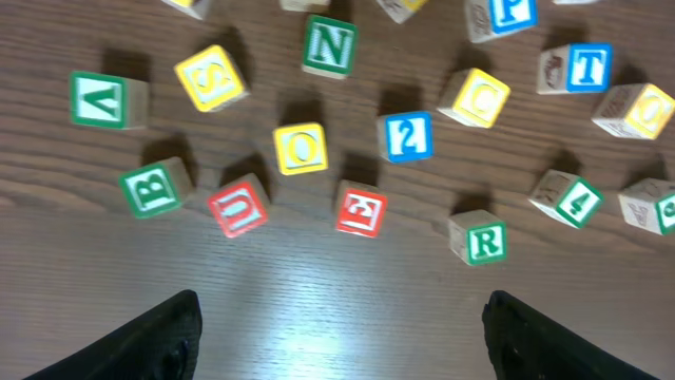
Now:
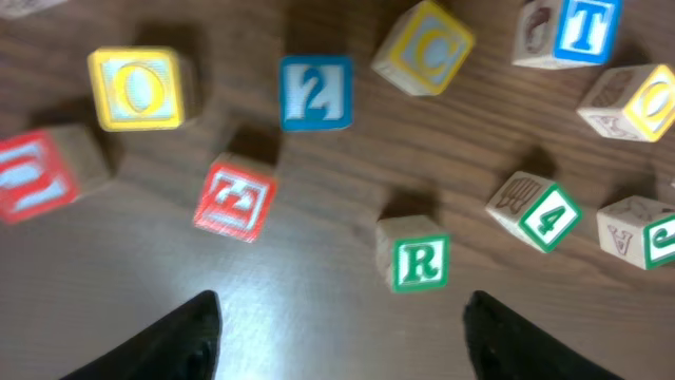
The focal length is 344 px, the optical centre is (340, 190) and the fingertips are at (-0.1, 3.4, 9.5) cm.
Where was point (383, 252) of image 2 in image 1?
[457, 238]
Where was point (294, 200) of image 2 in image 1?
[390, 207]
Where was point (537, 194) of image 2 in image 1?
[566, 186]
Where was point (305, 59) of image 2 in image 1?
[399, 117]
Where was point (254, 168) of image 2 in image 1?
[368, 188]
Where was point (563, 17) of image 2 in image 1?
[571, 63]
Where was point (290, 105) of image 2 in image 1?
[392, 146]
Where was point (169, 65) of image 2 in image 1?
[319, 132]
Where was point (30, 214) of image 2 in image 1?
[241, 231]
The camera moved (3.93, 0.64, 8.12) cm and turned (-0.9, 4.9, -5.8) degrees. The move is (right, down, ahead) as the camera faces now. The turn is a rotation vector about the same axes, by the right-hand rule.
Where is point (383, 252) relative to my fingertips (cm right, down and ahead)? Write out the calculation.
Match in image 1: (457, 238)
Lens distortion: small
Corrected for the turn = (457, 238) rotated by (0.9, -4.9, 5.8) degrees = (420, 241)
Disparity in x = 420 - 383 = 37 px
Pixels from centre = 420 - 340 = 80 px
Depth = (focal length × move right - pixels from centre × move ahead) / disparity = (344 × 3.93 - 80 × 8.12) / 37 = (1351.92 - 649.6) / 37 = 702.32 / 37 = 19.0 cm
Right of the camera = (x - centre x) × depth / focal length = (383 - 340) × 19.0 / 344 = 2.4 cm
Down from the camera = (y - centre y) × depth / focal length = (252 - 190) × 19.0 / 344 = 3.4 cm
From the fingertips = (right, down, depth) - fingertips = (2.4, 3.4, 19.0) - (-0.1, 3.4, 9.5) = (2.5, 0.0, 9.5) cm
Is that point where the fingertips would close? no
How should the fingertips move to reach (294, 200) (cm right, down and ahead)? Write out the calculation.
Match in image 1: (390, 207)
Lens distortion: small
Corrected for the turn = (390, 207) rotated by (0.9, -4.9, 5.8) degrees = (359, 205)
Disparity in x = 359 - 294 = 65 px
Pixels from centre = 359 - 340 = 19 px
Depth = (focal length × move right - pixels from centre × move ahead) / disparity = (344 × 3.93 - 19 × 8.12) / 65 = (1351.92 - 154.28) / 65 = 1197.64 / 65 = 18.4 cm
Right of the camera = (x - centre x) × depth / focal length = (294 - 340) × 18.4 / 344 = -2.5 cm
Down from the camera = (y - centre y) × depth / focal length = (200 - 190) × 18.4 / 344 = 0.5 cm
From the fingertips = (right, down, depth) - fingertips = (-2.5, 0.5, 18.4) - (-0.1, 3.4, 9.5) = (-2.4, -2.9, 8.9) cm
Is that point where the fingertips would close? no
